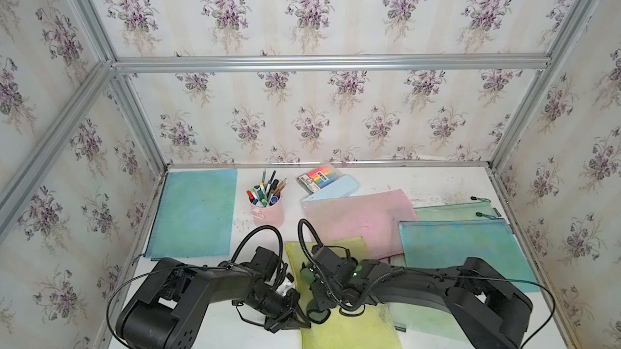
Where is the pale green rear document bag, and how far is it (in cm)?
(473, 211), 110.6 cm
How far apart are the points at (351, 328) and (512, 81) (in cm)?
84.6
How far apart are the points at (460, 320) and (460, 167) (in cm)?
87.5
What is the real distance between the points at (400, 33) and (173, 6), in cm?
58.7
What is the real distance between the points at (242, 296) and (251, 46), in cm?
67.2
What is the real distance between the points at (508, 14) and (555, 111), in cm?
30.3
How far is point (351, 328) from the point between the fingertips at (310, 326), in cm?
10.2
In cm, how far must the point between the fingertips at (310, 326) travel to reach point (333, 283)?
21.6
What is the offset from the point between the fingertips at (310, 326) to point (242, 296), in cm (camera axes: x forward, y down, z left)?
-19.2, -12.8, 12.5
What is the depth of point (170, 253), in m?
0.995
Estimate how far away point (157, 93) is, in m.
1.061
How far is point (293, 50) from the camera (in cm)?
98.0
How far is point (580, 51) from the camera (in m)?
0.906
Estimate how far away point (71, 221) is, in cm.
82.9
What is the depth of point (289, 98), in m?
1.097
